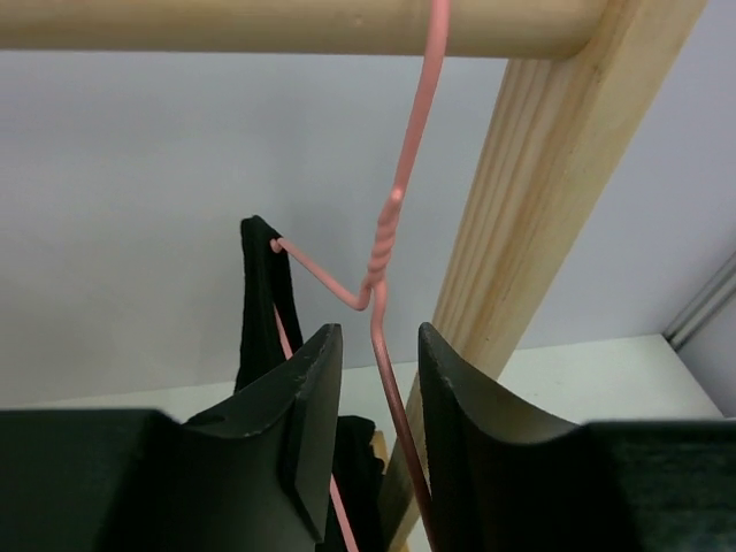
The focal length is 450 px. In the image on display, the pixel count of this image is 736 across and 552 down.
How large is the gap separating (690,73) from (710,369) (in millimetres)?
530

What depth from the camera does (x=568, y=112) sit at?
11.3cm

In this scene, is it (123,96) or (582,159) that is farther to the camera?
(123,96)

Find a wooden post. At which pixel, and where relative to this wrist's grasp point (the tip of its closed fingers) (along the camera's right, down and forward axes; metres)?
(535, 207), offset (0.047, -0.040, -0.016)

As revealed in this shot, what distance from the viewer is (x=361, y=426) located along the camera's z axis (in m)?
0.557

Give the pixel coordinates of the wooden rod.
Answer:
(288, 23)

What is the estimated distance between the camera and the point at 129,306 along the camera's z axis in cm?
50.2

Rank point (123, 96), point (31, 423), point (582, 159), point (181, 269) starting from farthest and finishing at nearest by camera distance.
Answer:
1. point (181, 269)
2. point (123, 96)
3. point (582, 159)
4. point (31, 423)

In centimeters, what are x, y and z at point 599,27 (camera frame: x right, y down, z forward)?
(5.0, -5.6, 9.9)

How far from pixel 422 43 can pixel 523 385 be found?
25.84 inches

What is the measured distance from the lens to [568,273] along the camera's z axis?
60.3 centimetres

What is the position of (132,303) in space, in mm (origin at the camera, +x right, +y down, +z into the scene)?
(-270, 29, 499)

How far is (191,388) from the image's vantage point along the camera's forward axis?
0.631 meters

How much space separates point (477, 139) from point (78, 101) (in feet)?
1.100

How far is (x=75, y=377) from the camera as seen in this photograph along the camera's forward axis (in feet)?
1.883

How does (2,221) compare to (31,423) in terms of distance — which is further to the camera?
(2,221)

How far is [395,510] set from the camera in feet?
1.248

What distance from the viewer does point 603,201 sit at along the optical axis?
0.517m

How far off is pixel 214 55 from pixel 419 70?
0.160 meters
